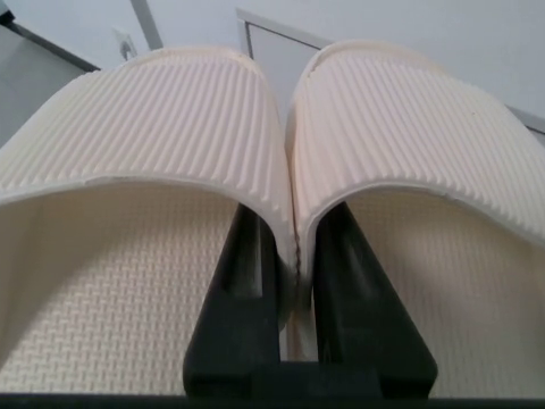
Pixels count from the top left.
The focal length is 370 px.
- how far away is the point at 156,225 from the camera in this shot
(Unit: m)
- It's roughly 0.163 metres from the lens.
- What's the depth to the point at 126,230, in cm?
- Approximately 16.0 centimetres.
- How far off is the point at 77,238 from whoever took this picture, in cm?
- Looks like 15.0 centimetres.
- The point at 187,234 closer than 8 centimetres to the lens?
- No
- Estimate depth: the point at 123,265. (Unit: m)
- The camera is 0.155 metres from the point at 123,265.
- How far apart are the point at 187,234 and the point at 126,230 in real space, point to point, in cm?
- Roughly 2.6 centimetres.
